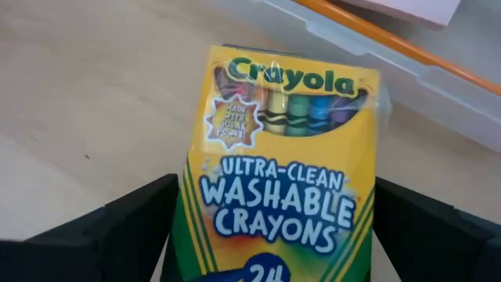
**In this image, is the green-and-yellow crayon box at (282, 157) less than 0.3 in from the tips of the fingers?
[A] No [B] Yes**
A

